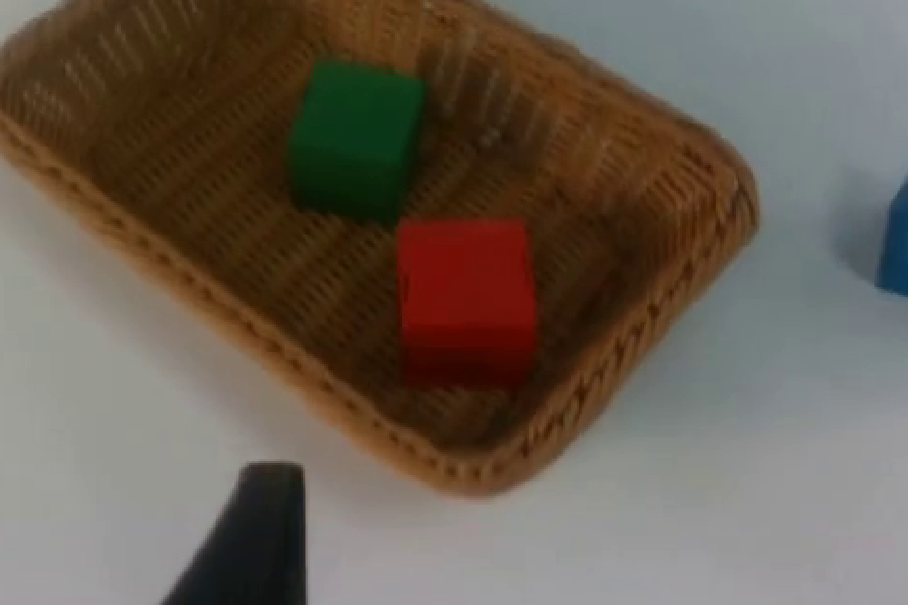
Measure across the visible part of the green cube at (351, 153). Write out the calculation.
Physical size: about 6.7 cm
Opposite edges: (339, 215), (369, 64)
Apparent size = sqrt((369 - 339)^2 + (215 - 64)^2) = 154 px
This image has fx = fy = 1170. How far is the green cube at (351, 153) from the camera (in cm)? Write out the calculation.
Depth = focal length * physical size / apparent size = 1170 * 6.7 / 154 = 50.9 cm
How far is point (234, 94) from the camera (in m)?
0.562
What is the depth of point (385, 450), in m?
0.402
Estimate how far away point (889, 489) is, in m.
0.459
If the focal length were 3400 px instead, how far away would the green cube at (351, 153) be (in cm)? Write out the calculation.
Depth = focal length * physical size / apparent size = 3400 * 6.7 / 154 = 147.9 cm
